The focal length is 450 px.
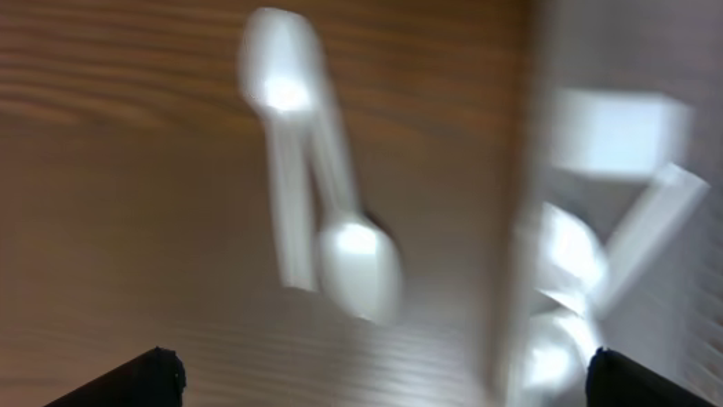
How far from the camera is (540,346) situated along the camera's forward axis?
27.2 cm

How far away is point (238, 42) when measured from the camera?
0.899ft

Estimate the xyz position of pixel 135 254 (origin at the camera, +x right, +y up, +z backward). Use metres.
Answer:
(-0.150, -0.034, -0.302)

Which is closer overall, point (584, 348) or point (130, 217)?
point (584, 348)

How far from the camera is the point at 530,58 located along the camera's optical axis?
25.2 centimetres

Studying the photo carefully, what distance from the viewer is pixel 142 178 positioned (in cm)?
29.4

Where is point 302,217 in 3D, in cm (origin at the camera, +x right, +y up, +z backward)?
(-3.6, -0.9, -28.3)

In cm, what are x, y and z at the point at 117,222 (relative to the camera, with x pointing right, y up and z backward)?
(-16.1, -1.3, -30.1)

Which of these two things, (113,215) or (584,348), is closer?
(584,348)

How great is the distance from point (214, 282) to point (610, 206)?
0.250 meters

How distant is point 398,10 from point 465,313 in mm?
186

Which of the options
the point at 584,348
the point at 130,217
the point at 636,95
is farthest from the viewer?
the point at 130,217

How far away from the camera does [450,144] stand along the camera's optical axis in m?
0.265

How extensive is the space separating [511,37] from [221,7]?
17.1 centimetres

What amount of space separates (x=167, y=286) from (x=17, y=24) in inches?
7.52

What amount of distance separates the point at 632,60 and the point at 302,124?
7.52 inches

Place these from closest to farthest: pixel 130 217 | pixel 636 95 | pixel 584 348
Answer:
pixel 636 95, pixel 584 348, pixel 130 217

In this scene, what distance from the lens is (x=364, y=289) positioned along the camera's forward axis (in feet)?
0.929

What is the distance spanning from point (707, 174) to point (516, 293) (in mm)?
125

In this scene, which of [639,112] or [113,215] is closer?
[639,112]

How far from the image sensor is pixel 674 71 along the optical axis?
24.0 centimetres

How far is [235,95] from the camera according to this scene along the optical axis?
10.97 inches

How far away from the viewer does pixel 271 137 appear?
0.915 ft
